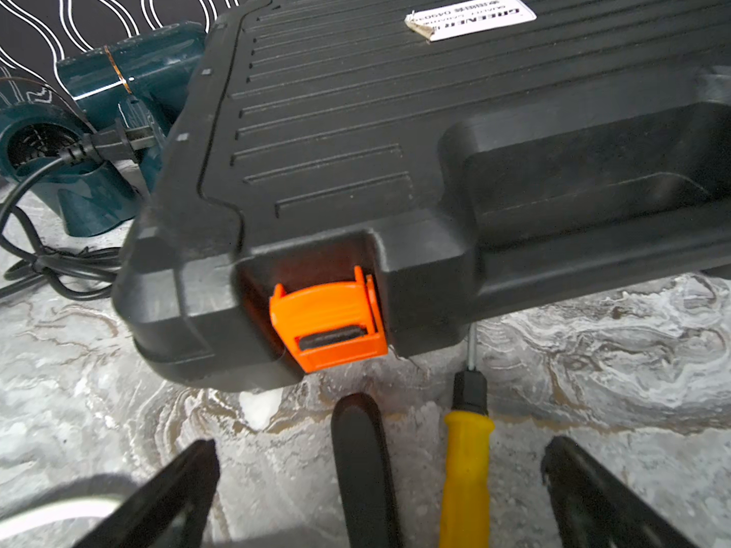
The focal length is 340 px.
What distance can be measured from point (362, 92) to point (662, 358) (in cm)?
17.7

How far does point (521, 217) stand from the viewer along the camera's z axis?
15.8cm

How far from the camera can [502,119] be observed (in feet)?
0.424

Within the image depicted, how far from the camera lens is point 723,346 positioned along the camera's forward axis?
142mm

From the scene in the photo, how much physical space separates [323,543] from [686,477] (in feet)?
0.441

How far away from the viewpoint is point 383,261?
0.350 ft

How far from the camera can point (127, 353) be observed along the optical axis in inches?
7.62

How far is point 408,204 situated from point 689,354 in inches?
5.63

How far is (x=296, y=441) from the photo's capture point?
0.149 m

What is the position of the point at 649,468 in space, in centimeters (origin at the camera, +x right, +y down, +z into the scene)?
(10.7, 6.8, 12.4)

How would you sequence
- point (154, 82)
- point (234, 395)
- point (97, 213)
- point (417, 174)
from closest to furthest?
point (417, 174)
point (234, 395)
point (97, 213)
point (154, 82)

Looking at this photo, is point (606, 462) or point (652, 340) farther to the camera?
point (652, 340)

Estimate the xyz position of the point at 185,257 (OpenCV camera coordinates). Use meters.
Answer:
(-0.057, -0.005, 0.111)

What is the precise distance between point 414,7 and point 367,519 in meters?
0.257

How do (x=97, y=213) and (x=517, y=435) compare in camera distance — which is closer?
(x=517, y=435)

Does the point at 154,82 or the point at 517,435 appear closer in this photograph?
the point at 517,435

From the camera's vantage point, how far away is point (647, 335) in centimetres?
15.0

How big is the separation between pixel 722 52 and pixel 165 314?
23.9 cm

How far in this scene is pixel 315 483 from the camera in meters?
0.138

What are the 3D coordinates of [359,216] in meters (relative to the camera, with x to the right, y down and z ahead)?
(-0.002, -0.018, 0.111)

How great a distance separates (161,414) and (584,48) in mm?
259

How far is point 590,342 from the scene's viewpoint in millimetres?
153

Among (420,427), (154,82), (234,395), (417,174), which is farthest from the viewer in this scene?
(154,82)
